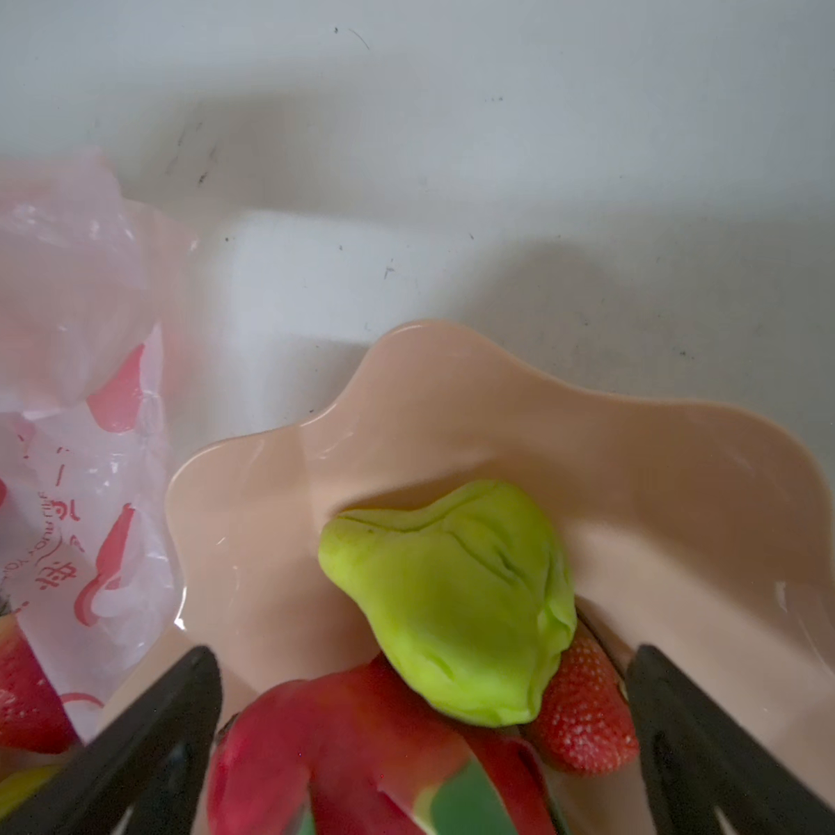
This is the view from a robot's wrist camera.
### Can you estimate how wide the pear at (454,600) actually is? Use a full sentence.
Side to side, the width of the pear at (454,600) is about 6.0 cm.

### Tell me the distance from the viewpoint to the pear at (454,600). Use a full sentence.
The distance from the camera to the pear at (454,600) comes out to 12.6 cm.

